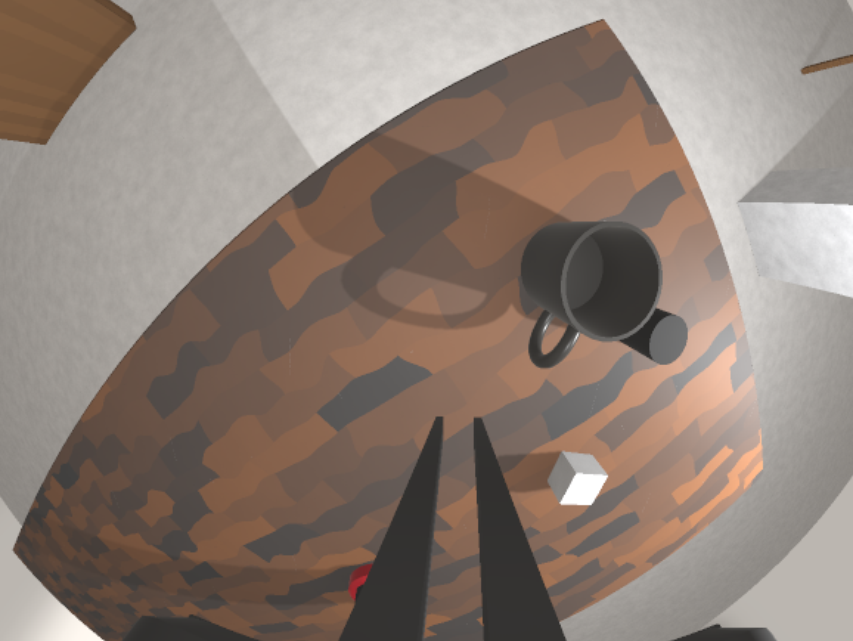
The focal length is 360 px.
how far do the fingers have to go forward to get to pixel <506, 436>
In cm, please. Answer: Approximately 16.9 cm.
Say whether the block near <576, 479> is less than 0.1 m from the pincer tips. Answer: No
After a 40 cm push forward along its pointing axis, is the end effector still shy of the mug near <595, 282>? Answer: No
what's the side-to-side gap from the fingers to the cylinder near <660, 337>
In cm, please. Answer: 15.3 cm to the right, roughly.
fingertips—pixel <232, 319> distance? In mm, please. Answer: About 230 mm.
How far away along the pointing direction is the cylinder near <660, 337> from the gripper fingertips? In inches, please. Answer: 4.7 in in the pointing direction.
